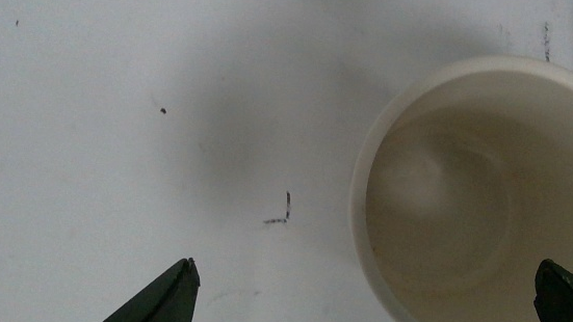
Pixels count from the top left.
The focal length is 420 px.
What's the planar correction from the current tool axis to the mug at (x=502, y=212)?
right by 7.9 centimeters, then down by 4.5 centimeters
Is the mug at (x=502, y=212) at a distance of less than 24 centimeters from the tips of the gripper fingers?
yes
